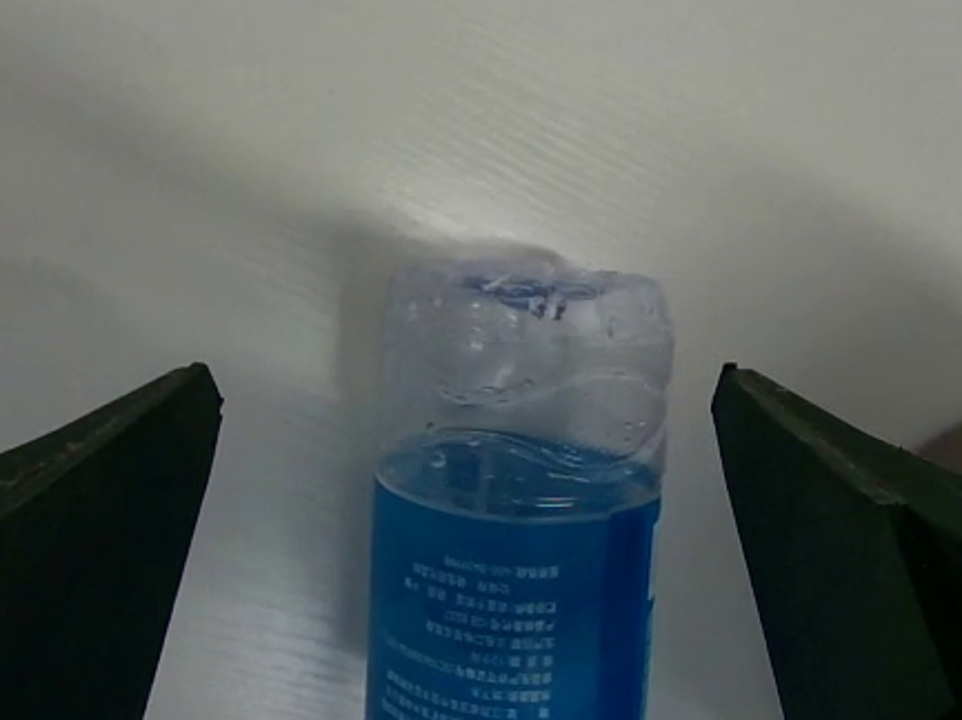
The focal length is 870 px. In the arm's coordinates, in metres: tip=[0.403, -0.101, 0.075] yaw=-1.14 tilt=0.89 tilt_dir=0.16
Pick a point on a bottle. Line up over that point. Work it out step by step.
Bottle: pixel (525, 367)
Where the gripper would land: (405, 361)
Error right in the picture ≈ 0.020 m
Error up in the picture ≈ 0.000 m
Picture right, in the arm's axes = (cos(yaw), sin(yaw)) = (cos(-1.14), sin(-1.14)) = (0.418, -0.909)
Picture up, in the arm's axes = (-sin(yaw), cos(yaw)) = (0.909, 0.418)
Move = error right × picture right + error up × picture up = 0.020 × (0.418, -0.909) + 0.000 × (0.909, 0.418) = (0.008, -0.018) m
Goal = tip + move = (0.403, -0.101) + (0.008, -0.018) = (0.411, -0.119) m
Distance to move = √(0.008² + (-0.018)²) = 0.01970 m
Already lined up (within 0.02 m)? 0.01970 < 0.02, so yes
